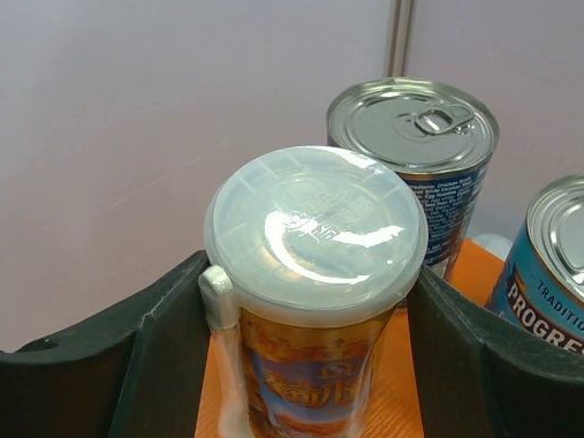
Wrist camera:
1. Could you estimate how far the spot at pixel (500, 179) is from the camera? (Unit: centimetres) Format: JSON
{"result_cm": 71.9}
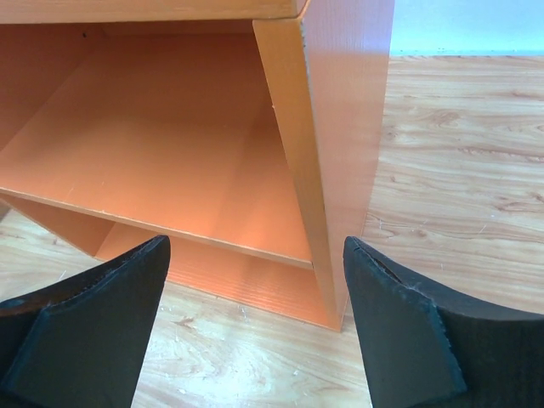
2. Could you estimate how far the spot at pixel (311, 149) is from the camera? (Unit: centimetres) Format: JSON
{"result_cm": 10.9}
